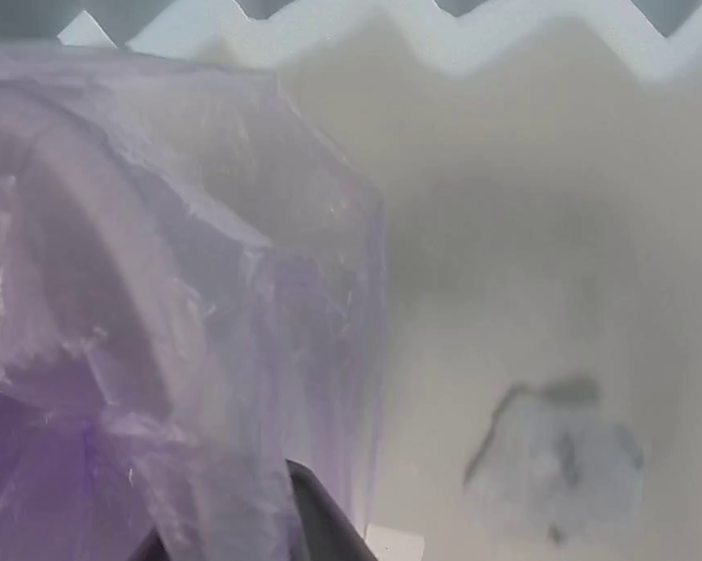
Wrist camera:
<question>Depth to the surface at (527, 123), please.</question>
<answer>36.1 cm</answer>
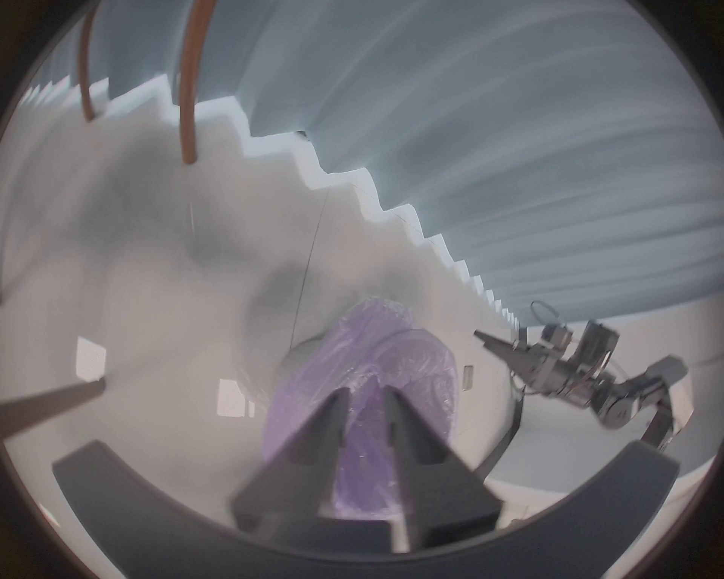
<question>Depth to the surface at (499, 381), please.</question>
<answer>112.2 cm</answer>
